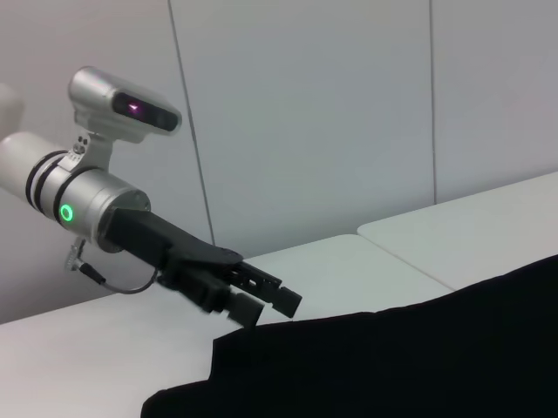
Could you tell me how far apart the surface at (x=193, y=22) and the surface at (x=495, y=183) really are in meters? Tell me briefly.
Roughly 0.616 m.
Farther one, the surface at (x=59, y=324) or the surface at (x=520, y=82)? Tell me briefly.
The more distant is the surface at (x=520, y=82).
Which object has the greater depth, the surface at (x=495, y=183) or the surface at (x=431, y=245)? Tell me briefly.
The more distant is the surface at (x=495, y=183).
How far from the camera would you say the surface at (x=354, y=251) is in meters? Tell me briefly.
0.794 m, roughly.
If I'm looking through this camera, how far away is the surface at (x=32, y=230) in meters? Tell me briefly.
Roughly 0.777 m.
The surface at (x=431, y=245) to the surface at (x=520, y=82), how far in meters? Tell me briefly.
Looks like 0.375 m.
What's the range from the camera to the surface at (x=193, y=22) in meters? Tell me briefly.
The surface at (x=193, y=22) sits about 0.750 m away.
